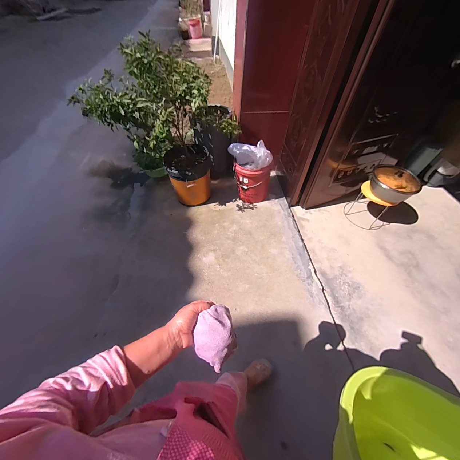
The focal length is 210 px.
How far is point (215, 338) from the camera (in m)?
0.399
